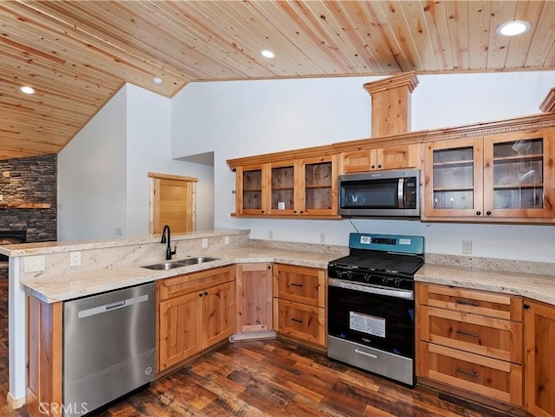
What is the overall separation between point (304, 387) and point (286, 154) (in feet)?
7.55

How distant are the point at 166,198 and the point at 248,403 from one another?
3.77 metres

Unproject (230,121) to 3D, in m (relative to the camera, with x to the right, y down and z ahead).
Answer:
(-0.69, -1.28, 4.35)

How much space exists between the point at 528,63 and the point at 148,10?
9.98 ft

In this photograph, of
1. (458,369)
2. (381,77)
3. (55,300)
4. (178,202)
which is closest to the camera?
(55,300)

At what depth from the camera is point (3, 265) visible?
6.00 meters

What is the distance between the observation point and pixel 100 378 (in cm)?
204

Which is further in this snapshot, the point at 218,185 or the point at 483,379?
the point at 218,185

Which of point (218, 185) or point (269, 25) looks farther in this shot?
point (218, 185)

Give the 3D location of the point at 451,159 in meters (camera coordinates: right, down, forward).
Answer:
(1.46, -0.41, 2.45)

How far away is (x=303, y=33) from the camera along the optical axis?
2.33m

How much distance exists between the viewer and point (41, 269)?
7.31ft

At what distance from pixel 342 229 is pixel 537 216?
5.59 ft

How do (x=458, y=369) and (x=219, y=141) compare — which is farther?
(x=219, y=141)

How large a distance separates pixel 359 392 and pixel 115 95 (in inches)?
205

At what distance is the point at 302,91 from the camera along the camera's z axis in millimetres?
3666

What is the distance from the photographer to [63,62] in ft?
12.6

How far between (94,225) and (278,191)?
3.55 metres

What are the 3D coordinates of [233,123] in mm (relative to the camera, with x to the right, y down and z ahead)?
(-639, -1239, 4320)

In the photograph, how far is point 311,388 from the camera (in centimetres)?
234

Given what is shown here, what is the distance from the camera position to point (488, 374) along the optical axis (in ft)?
6.71

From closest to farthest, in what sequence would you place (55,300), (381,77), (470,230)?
1. (55,300)
2. (470,230)
3. (381,77)

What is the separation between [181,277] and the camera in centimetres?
255
